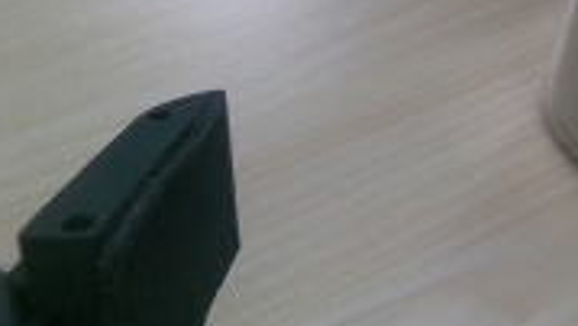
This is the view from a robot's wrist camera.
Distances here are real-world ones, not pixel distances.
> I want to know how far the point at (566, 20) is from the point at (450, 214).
0.074 m
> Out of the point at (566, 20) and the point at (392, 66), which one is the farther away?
The point at (392, 66)
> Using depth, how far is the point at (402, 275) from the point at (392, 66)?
0.090 m
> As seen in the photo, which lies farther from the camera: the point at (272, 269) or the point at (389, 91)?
The point at (389, 91)
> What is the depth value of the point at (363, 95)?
0.252 m
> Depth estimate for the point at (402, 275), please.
0.206 m
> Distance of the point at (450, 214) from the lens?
0.219 m
